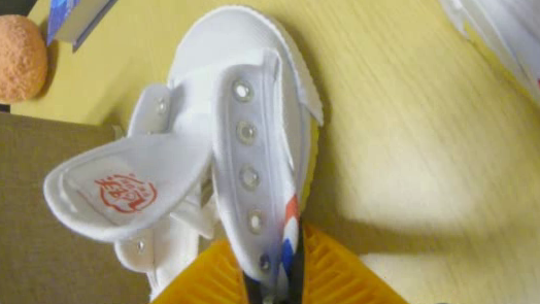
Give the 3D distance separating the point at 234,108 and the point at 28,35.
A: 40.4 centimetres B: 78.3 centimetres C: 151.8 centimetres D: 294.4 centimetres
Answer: A
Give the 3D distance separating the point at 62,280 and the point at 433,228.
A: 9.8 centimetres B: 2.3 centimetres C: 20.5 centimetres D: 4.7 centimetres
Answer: C
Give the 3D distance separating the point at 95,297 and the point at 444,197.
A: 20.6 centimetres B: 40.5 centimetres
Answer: A
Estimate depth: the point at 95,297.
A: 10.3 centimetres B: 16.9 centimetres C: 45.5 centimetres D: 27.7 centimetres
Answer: B
